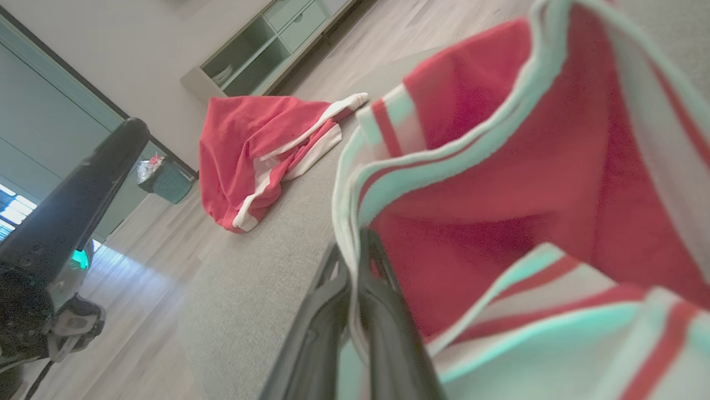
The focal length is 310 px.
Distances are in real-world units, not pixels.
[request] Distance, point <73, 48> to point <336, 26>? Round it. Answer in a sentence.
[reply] Measured in 3D, the distance from point <73, 48> to point <336, 26> is 184 cm.
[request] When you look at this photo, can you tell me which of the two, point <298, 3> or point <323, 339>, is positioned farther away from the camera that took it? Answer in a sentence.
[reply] Between point <298, 3> and point <323, 339>, the one lying at greater depth is point <298, 3>.
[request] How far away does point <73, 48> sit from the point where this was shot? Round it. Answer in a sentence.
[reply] Measured from the camera, point <73, 48> is 172 cm away.
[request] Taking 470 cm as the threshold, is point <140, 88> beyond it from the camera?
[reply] nope
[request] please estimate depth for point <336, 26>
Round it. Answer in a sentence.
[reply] The camera sees point <336, 26> at a depth of 270 cm.
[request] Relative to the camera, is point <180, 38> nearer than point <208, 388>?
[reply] nope
